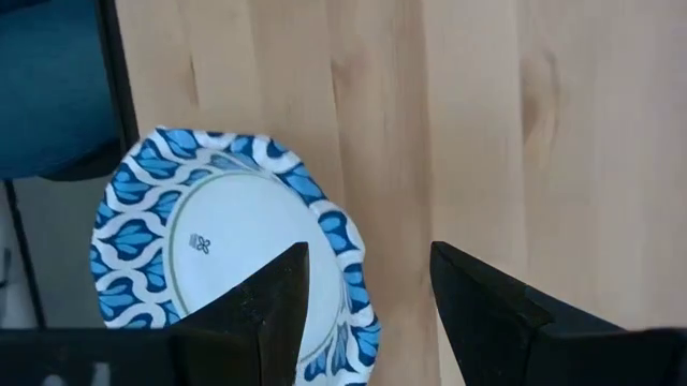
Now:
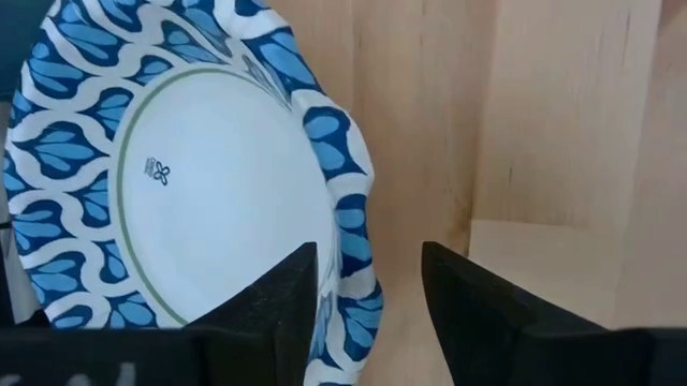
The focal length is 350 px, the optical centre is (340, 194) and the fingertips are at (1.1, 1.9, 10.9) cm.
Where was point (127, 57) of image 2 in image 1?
[181, 172]
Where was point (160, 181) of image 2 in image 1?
[202, 251]
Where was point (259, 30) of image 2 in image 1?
[284, 167]
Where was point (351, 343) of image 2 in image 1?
[363, 355]
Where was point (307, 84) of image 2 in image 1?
[318, 197]
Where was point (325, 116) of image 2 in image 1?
[331, 217]
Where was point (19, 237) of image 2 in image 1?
[105, 307]
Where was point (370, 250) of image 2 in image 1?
[368, 295]
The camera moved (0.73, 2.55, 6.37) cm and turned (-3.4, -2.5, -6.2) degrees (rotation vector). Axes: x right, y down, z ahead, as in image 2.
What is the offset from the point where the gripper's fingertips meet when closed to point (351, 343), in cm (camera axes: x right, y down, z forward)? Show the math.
Same point in image 1: (363, 355)
Lens distortion: small, but the point shifts too little to triangulate reliably
Estimated depth ≈ 10.1 cm
Right of the camera = (x − centre x) × depth ÷ focal length = (351 − 340) × 10.1 ÷ 350 = 0.3 cm
Down from the camera = (y − centre y) × depth ÷ focal length = (343 − 194) × 10.1 ÷ 350 = 4.3 cm
From the fingertips = (right, down, depth) − fingertips = (0.3, 4.3, 10.1) − (1.1, 1.9, 10.9) = (-0.8, 2.4, -0.8) cm
Between the fingers? no
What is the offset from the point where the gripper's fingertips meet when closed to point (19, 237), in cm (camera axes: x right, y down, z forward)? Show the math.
Same point in image 1: (105, 307)
Lens distortion: small
With the camera's turn undone = (105, 307) rotated by (3.4, 2.5, 6.2) degrees = (121, 258)
Disparity in x = 121 − 19 = 102 px
Pixels from centre = 121 − 340 = -219 px
Depth = (focal length × move right − pixels from centre × move ahead) ÷ disparity = (350 × 0.73 − (-219) × 6.37) ÷ 102 = (255.5 − (-1395.03)) ÷ 102 = 1650.53 ÷ 102 = 16.2 cm
Right of the camera ≈ -15.1 cm
Down from the camera ≈ 2.0 cm
From the fingertips = (right, down, depth) − fingertips = (-15.1, 2.0, 16.2) − (1.1, 1.9, 10.9) = (-16.2, 0.1, 5.3) cm
Between the fingers? no
